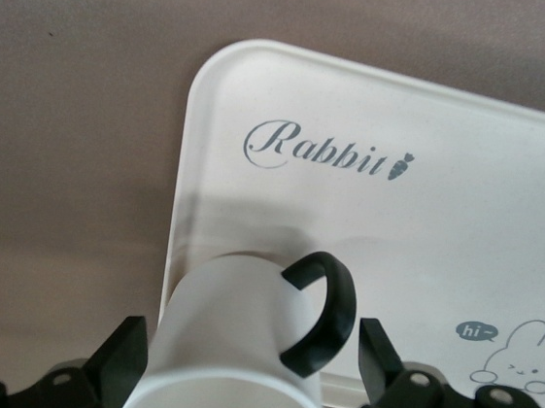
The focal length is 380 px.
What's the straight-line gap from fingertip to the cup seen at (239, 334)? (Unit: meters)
0.007m
